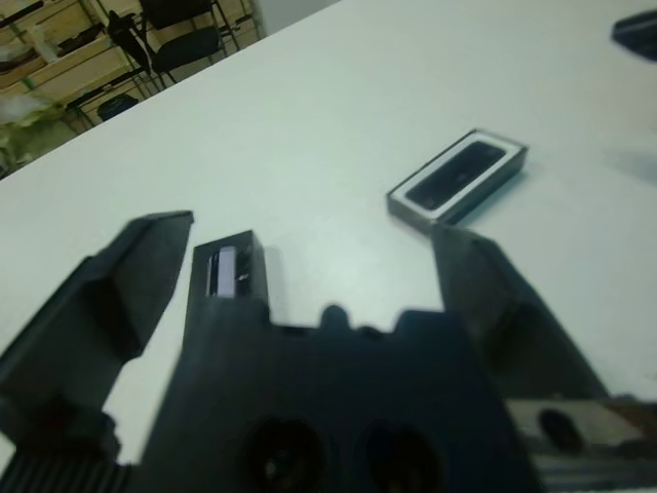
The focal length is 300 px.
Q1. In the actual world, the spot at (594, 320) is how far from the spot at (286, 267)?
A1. Best guess: 19.8 cm.

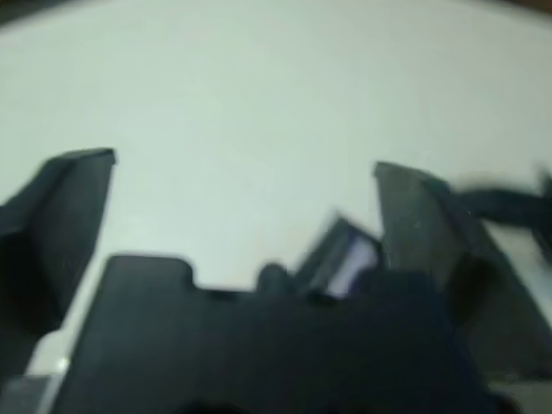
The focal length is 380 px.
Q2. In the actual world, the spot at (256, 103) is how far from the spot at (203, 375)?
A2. Best guess: 41.4 cm.

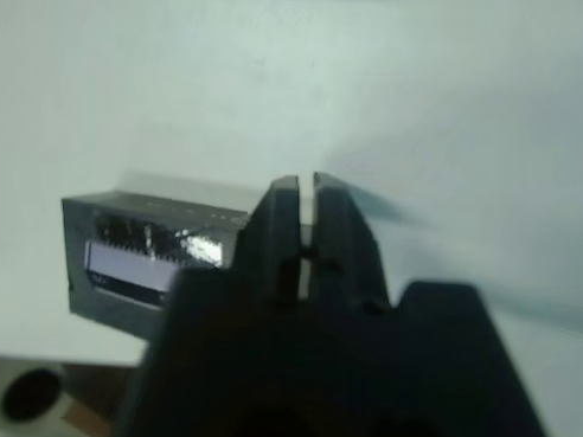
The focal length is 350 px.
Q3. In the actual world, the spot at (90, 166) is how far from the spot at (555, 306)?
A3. Best guess: 19.9 cm.

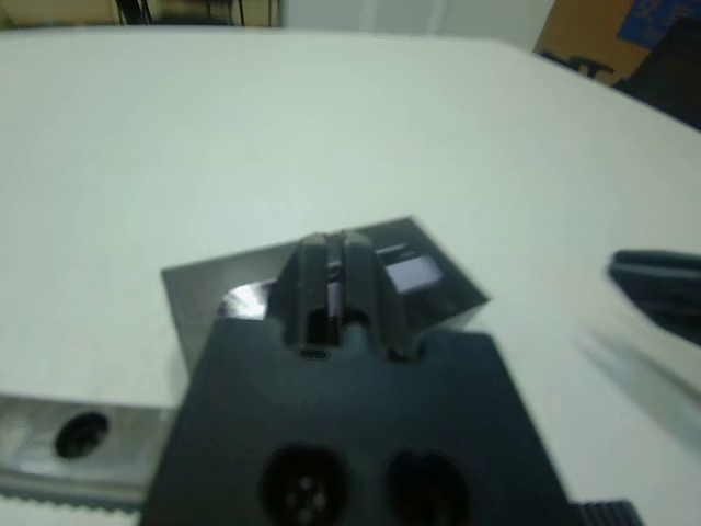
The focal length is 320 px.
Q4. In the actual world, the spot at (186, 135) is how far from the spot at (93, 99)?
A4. Best guess: 10.3 cm.

